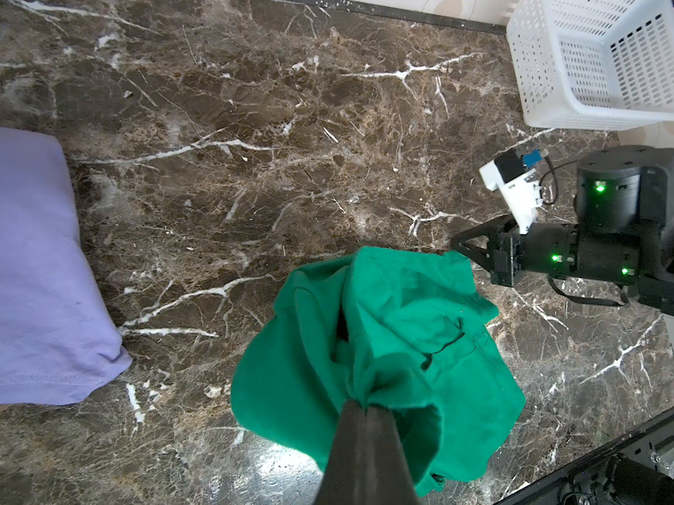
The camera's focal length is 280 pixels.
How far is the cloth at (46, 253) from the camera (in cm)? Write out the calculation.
Actual size ~ 22.4 cm
Endpoints: (46, 135), (46, 403)
Apparent size = 403 - 135 = 268 px
Distance from the camera = focal length * actual size / apparent size = 280 * 22.4 / 268 = 23.4 cm
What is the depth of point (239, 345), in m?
0.32
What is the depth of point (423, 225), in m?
0.42
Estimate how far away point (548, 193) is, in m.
0.51
